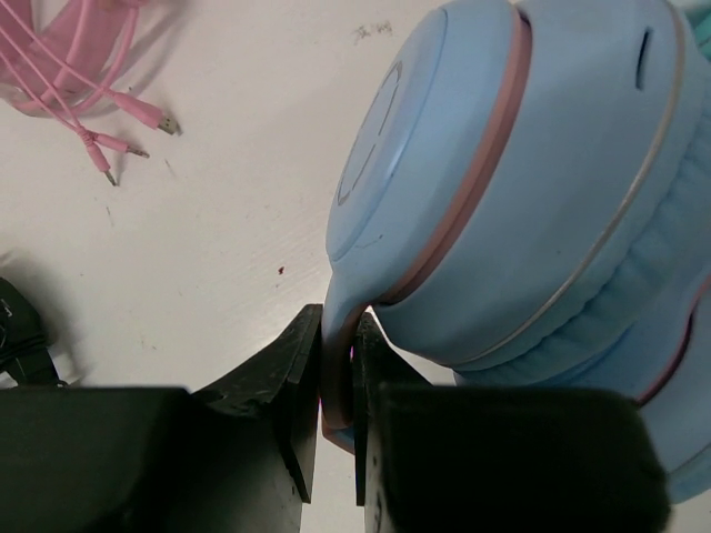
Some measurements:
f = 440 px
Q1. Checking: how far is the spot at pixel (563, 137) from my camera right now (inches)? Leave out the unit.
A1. 2.9

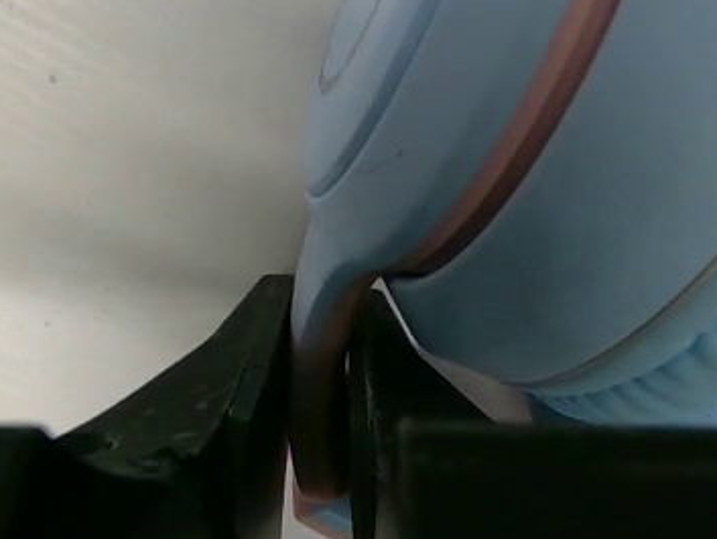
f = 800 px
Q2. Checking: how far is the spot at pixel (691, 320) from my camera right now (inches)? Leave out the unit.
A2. 3.4

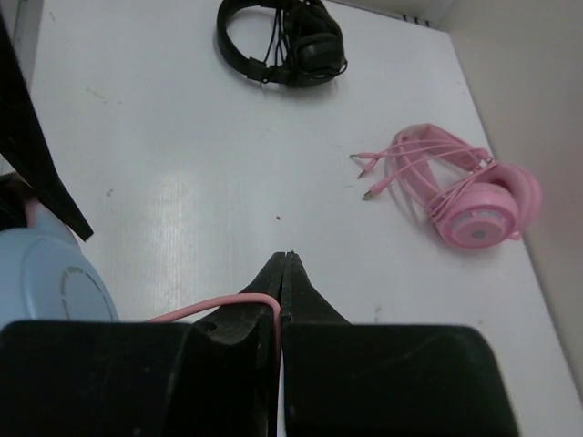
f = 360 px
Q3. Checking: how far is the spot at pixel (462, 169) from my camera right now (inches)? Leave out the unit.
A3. 23.2

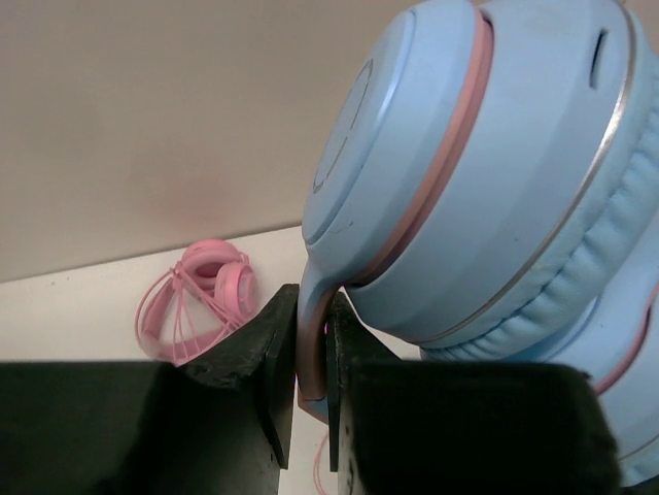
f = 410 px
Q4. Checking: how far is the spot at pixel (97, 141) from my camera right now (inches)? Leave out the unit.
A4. 21.7

